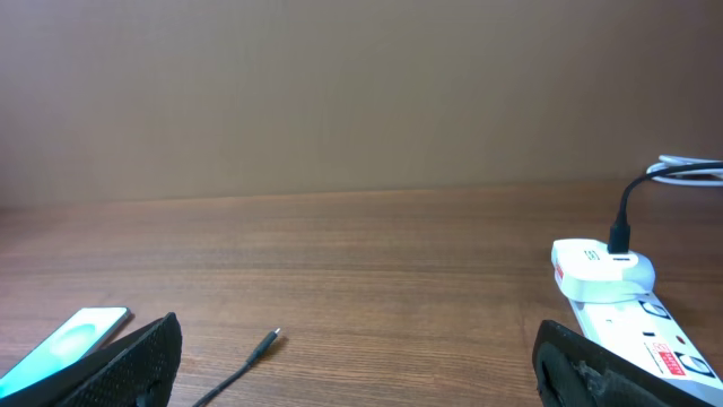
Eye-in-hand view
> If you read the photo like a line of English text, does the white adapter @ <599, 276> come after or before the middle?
after
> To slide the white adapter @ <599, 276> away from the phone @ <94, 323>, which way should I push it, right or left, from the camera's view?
right
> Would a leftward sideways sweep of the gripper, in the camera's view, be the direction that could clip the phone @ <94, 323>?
yes
